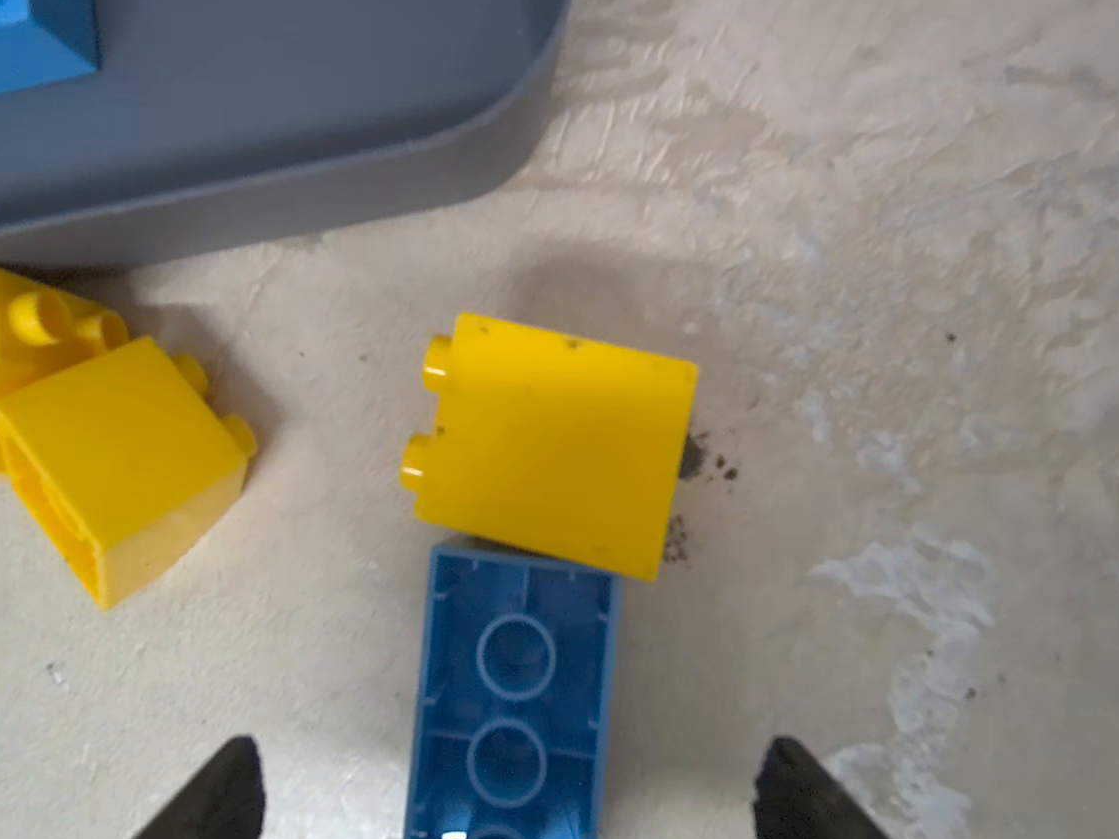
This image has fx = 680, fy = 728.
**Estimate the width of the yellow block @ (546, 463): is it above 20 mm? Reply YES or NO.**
YES

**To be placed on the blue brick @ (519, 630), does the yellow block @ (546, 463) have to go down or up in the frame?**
down

